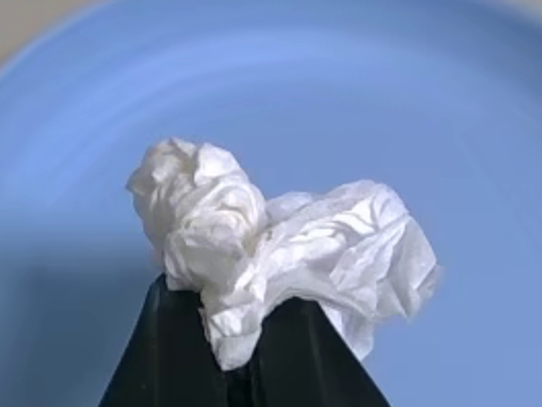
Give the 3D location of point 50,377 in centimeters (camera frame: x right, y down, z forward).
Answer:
(-4.8, 3.8, 16.9)

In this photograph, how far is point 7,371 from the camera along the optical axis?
0.167m

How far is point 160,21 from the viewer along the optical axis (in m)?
0.218

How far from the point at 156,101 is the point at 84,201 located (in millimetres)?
36

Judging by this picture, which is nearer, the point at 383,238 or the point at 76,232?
the point at 383,238

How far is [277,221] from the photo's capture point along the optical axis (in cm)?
12.1

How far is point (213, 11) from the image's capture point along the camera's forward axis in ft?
0.743

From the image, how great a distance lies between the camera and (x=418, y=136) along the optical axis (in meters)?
0.229

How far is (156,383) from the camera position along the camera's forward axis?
9.5 centimetres

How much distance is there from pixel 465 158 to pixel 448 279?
0.038 meters

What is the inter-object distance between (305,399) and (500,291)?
5.00 inches

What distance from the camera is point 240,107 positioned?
22.0cm

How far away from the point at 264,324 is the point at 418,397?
0.092 m

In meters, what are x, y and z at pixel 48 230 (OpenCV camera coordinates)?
(-0.053, 0.006, 0.186)

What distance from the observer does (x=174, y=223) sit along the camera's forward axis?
0.118 m

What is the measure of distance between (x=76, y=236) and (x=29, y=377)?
3.7 centimetres

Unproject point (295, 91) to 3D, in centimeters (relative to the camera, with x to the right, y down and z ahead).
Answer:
(0.6, -3.1, 22.8)

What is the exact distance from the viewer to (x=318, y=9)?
238mm

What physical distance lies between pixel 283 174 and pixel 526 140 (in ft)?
0.231
